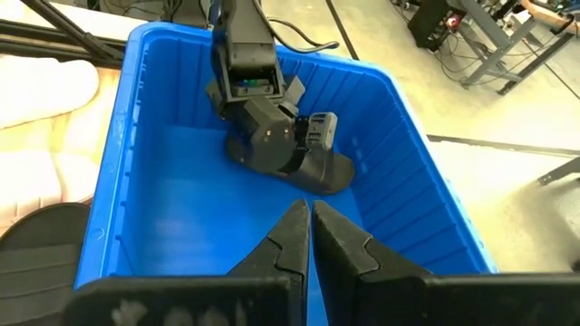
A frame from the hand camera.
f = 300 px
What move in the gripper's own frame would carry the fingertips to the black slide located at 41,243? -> 0.287 m left, 0.145 m down and 0.176 m forward
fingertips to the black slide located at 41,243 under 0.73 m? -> yes
